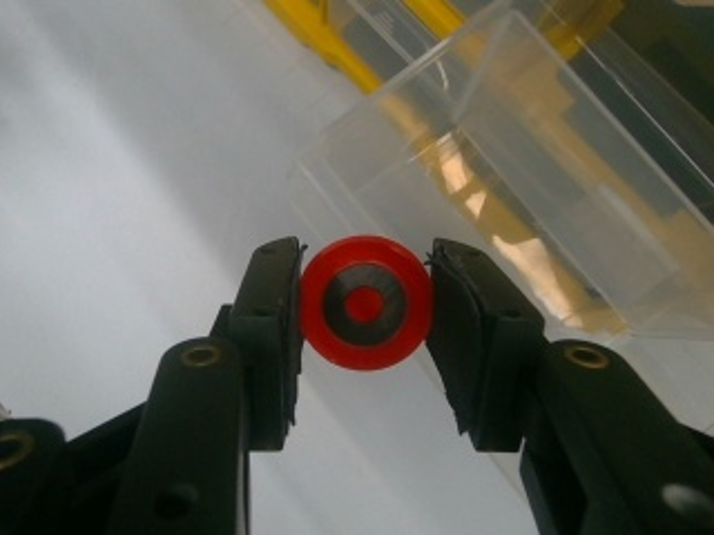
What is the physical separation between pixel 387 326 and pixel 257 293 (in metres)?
0.027

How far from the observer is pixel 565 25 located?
20.3cm

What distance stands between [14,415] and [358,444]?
0.215 m

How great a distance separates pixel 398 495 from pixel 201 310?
169mm

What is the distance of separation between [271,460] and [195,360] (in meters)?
0.252

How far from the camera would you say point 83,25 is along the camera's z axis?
33.1 cm

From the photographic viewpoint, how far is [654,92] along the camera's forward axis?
0.213m

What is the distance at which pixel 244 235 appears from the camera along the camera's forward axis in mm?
317

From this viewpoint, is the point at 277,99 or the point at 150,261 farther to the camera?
the point at 277,99

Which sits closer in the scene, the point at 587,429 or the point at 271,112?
the point at 587,429

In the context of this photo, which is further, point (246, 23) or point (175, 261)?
point (246, 23)

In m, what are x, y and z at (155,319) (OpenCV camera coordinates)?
(-0.130, 0.034, 0.305)

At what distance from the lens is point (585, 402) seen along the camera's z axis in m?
0.064

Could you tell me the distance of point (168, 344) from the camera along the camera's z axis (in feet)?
0.997

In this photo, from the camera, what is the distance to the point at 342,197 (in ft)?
0.408

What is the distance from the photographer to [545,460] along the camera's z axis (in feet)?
0.242

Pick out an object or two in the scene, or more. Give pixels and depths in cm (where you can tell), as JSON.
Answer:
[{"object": "small red disc", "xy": [367, 302], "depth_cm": 9.4}, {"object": "clear drawer", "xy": [570, 201]}]

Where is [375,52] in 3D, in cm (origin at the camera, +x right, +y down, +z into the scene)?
(1.1, -13.0, 29.3)
